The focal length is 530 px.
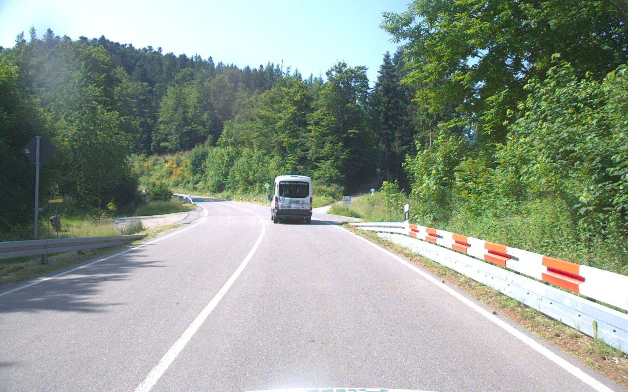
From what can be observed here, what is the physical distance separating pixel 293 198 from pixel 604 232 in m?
18.4

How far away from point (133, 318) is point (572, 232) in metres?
7.44

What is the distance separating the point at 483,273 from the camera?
9.10 meters

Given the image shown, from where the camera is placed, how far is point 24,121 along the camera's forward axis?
24.4 metres

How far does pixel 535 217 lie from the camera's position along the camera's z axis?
11.5 metres

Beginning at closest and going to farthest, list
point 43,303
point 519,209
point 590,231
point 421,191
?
point 43,303 < point 590,231 < point 519,209 < point 421,191

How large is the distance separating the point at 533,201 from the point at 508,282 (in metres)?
4.54

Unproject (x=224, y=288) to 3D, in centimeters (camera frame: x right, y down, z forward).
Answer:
(-155, 149, 867)

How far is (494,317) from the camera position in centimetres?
662

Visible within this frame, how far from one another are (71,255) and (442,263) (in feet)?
30.7

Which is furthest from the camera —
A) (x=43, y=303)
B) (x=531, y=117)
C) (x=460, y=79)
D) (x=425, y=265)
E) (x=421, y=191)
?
(x=421, y=191)

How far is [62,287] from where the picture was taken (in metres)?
9.18

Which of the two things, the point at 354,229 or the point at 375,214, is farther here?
the point at 375,214

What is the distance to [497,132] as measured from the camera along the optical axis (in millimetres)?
19149

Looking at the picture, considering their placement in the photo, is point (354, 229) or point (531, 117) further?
point (354, 229)

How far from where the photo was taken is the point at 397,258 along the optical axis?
12.8 m

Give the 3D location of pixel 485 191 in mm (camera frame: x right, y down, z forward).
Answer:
(4657, -38, 14739)

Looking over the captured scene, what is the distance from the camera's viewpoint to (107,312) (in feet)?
23.2

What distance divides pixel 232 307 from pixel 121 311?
1.50m

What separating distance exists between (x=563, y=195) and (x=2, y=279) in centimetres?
1123

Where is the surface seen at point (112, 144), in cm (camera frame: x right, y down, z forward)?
(-2160, -484, 5510)

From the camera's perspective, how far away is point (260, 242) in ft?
55.3

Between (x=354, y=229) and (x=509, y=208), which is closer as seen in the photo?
(x=509, y=208)
